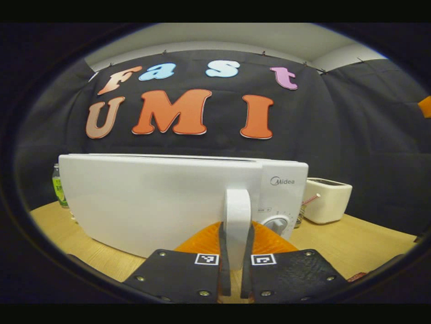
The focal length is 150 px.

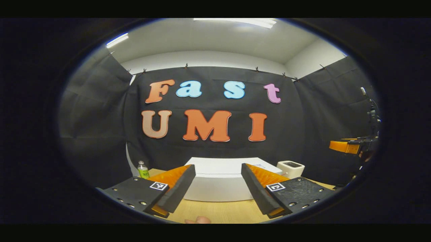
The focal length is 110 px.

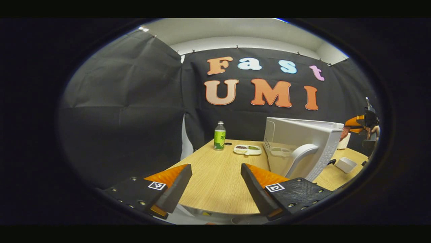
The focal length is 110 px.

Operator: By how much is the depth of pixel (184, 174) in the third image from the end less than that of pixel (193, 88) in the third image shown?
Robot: 97.5 cm.
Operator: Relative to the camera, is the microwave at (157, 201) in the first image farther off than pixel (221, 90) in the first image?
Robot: No.
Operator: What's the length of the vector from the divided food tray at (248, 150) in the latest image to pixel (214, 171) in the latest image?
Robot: Approximately 32.3 cm.
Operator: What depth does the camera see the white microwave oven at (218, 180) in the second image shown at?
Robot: Approximately 39.1 cm.
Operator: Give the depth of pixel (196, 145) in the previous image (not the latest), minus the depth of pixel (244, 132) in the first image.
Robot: 16.3 cm.
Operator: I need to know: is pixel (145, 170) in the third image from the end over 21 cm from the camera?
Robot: No.
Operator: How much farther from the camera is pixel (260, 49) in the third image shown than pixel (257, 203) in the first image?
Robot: 72.5 cm.
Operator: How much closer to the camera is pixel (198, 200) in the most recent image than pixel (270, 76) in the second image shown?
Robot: 71.8 cm.
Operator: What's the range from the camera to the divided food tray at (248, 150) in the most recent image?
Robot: Approximately 63.5 cm.
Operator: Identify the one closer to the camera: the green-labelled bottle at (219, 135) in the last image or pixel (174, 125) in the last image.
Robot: The green-labelled bottle at (219, 135) in the last image.
